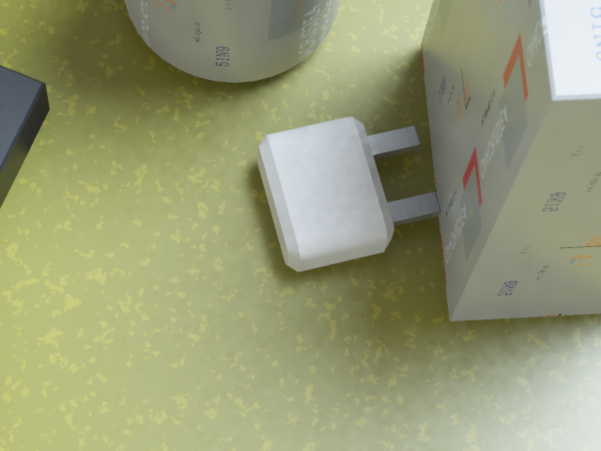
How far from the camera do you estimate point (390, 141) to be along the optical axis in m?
0.56

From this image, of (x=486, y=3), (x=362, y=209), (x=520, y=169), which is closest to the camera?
(x=520, y=169)

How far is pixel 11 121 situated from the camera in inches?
21.46

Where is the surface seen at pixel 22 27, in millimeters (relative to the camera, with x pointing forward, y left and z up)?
(579, 86, 61)

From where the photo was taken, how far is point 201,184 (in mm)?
565

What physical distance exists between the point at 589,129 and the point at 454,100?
0.361ft

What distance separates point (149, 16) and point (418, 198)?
9.6 cm

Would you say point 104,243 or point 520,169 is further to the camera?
point 104,243

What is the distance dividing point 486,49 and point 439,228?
101 millimetres

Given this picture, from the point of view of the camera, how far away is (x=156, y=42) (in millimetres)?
565

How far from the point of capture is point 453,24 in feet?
1.72

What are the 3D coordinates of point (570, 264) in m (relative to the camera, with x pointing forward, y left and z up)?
(0.510, -0.074, -0.011)

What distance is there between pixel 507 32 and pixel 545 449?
149mm

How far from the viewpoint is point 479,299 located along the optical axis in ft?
1.75

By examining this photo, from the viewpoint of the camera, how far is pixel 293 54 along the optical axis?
1.851 feet

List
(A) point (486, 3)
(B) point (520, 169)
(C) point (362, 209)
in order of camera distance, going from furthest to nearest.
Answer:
(C) point (362, 209) → (A) point (486, 3) → (B) point (520, 169)

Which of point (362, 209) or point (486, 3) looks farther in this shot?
point (362, 209)

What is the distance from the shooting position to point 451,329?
554 mm

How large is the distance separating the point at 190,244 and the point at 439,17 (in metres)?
0.10

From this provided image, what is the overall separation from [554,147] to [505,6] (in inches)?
1.61

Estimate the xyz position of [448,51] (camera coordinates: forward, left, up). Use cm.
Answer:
(53.3, -4.2, 5.0)

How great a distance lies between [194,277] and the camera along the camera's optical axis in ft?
1.82

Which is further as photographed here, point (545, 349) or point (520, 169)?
point (545, 349)
